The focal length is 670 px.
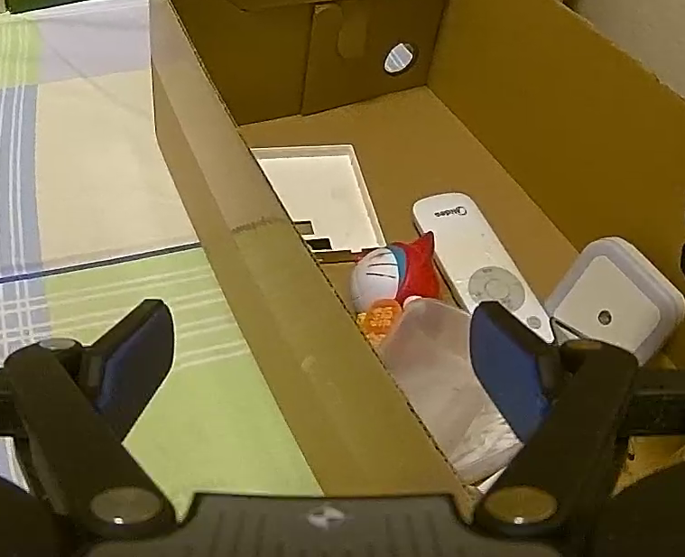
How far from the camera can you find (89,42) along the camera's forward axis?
18.73 inches

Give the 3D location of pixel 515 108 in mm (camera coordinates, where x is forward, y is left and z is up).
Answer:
(414, -112, 106)

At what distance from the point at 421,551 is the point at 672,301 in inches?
11.49

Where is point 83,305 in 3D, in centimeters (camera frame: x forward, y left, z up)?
(33.8, 13.5, -1.8)

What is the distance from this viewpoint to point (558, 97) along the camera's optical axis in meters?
0.377

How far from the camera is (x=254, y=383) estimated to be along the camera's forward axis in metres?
0.327

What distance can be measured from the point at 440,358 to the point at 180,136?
0.171m

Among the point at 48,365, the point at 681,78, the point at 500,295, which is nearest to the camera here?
the point at 48,365

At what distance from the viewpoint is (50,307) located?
0.334m

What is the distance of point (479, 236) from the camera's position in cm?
38.3

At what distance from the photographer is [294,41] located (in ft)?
1.317

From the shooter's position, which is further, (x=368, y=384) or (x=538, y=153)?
(x=538, y=153)

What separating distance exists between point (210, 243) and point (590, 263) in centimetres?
19.6

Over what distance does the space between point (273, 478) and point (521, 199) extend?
24.2 cm

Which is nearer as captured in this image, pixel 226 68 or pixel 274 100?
pixel 226 68

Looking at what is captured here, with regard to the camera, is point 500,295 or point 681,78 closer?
point 500,295

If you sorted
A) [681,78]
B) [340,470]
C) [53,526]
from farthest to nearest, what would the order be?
[681,78] → [340,470] → [53,526]

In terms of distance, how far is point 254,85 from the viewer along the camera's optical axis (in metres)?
0.414

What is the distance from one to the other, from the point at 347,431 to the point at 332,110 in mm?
287

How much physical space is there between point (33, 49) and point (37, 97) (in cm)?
6.3

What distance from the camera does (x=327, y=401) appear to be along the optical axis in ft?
0.791

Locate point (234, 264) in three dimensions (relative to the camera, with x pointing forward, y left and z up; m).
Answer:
(0.309, 0.050, 0.006)

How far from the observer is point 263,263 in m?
0.257
